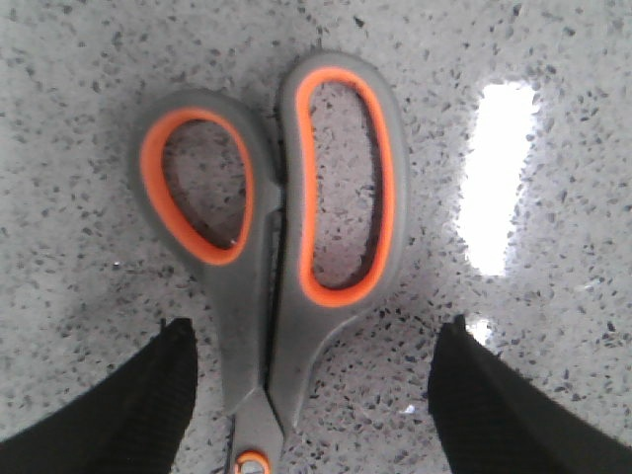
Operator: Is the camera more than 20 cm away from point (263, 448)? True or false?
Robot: False
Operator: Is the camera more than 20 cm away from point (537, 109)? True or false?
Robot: False
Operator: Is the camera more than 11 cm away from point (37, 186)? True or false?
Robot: True
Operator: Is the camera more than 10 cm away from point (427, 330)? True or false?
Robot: True
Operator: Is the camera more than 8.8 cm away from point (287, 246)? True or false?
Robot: True
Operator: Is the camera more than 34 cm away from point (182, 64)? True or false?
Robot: False
